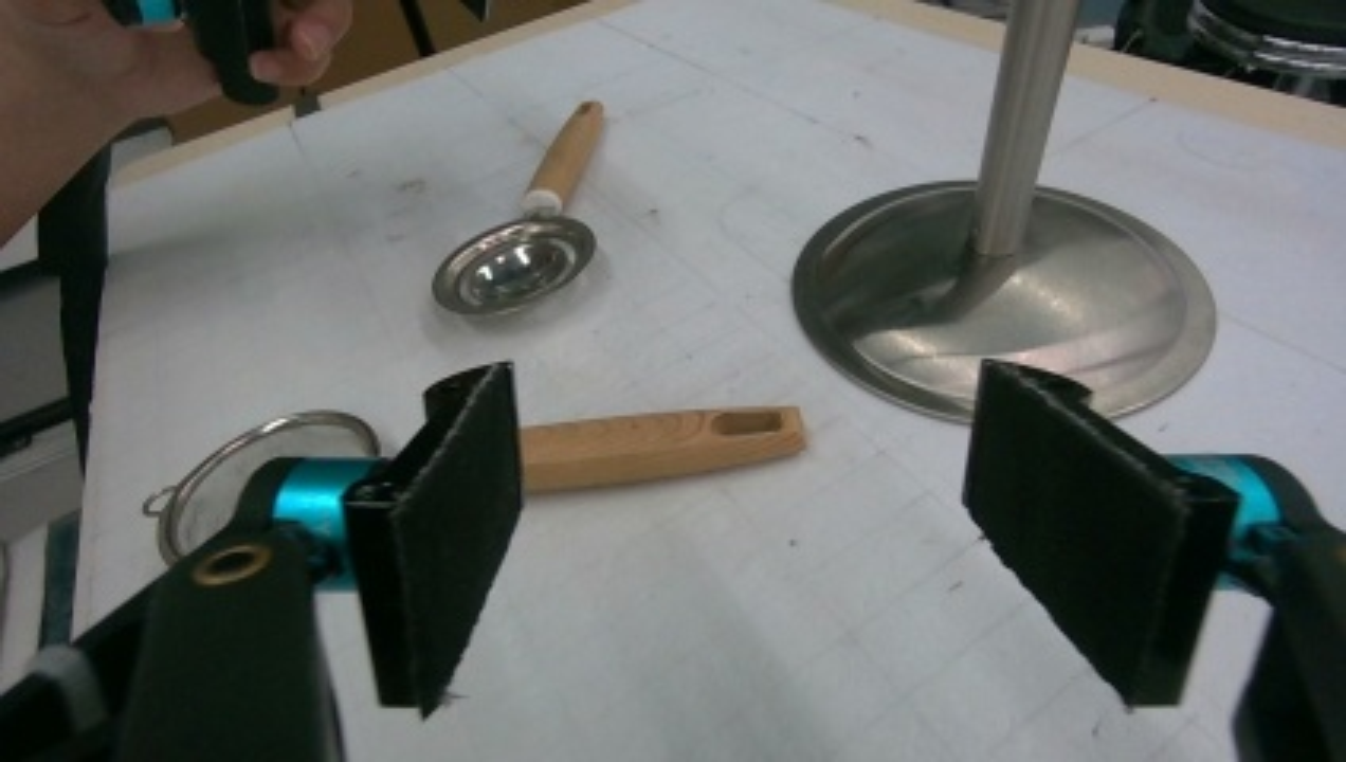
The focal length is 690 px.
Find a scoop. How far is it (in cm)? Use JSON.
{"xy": [525, 258], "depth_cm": 30.6}
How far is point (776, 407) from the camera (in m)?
0.218
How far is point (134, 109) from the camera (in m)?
0.304
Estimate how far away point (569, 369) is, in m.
0.267
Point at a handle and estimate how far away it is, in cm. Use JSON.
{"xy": [633, 449], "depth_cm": 21.2}
